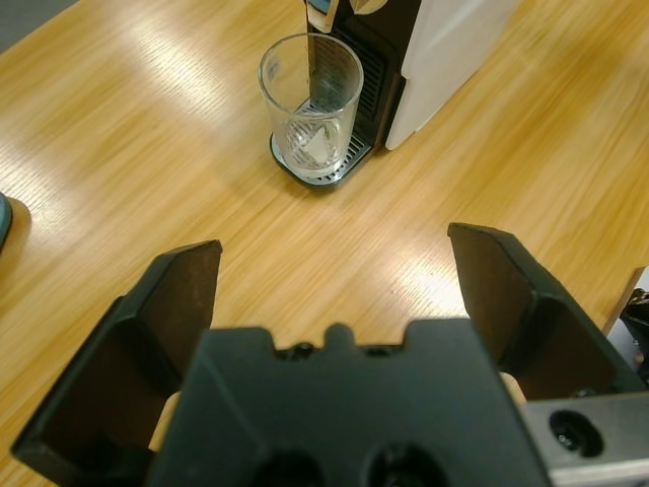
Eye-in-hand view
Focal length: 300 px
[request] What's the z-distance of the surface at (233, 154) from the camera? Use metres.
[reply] 0.310
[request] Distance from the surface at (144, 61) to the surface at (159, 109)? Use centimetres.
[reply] 6.9
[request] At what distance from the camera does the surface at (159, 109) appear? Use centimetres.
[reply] 31.9
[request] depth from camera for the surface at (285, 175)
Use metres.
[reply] 0.308
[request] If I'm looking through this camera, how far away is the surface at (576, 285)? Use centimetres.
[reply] 29.6
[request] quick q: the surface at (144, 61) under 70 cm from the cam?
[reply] Yes.
